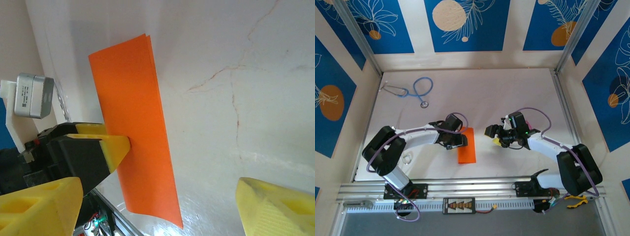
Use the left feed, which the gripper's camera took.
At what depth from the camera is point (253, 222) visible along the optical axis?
0.078 metres

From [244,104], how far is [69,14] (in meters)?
0.317

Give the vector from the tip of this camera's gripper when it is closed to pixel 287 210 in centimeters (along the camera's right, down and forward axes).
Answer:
(4.1, -0.3, -3.2)

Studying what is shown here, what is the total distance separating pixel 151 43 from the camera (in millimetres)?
168

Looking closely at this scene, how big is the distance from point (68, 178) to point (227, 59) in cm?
10.8

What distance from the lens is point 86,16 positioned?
0.261 metres

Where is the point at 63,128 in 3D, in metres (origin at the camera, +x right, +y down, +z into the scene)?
(-0.117, 0.013, 0.242)

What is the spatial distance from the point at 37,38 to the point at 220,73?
63.3 centimetres

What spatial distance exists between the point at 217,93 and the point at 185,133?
4.8 cm

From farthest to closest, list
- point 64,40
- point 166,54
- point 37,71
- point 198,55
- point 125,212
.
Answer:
point 37,71
point 64,40
point 125,212
point 166,54
point 198,55

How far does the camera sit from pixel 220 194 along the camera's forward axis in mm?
147

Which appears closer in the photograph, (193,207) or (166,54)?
(166,54)

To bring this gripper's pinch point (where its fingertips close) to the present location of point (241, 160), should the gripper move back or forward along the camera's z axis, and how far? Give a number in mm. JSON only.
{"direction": "forward", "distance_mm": 32}

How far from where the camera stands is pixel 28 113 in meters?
0.188

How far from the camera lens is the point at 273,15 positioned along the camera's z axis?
0.092 meters

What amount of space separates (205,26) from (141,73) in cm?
8.0

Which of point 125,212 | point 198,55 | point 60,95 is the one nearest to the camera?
point 198,55

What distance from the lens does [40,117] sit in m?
0.192

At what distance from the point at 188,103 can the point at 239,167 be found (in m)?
0.058

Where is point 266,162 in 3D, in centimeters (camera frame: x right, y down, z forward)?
(6.4, 2.6, 11.3)

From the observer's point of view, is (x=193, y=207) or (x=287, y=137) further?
(x=193, y=207)

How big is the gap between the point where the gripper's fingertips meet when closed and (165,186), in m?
0.118

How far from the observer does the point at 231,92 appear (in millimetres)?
120

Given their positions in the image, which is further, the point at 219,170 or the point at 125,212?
the point at 125,212

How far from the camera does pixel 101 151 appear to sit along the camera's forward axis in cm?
18.3

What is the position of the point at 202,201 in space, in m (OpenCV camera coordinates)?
(0.040, 0.072, 0.166)

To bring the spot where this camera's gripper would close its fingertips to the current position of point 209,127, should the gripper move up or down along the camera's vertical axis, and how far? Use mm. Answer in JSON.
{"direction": "up", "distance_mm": 27}
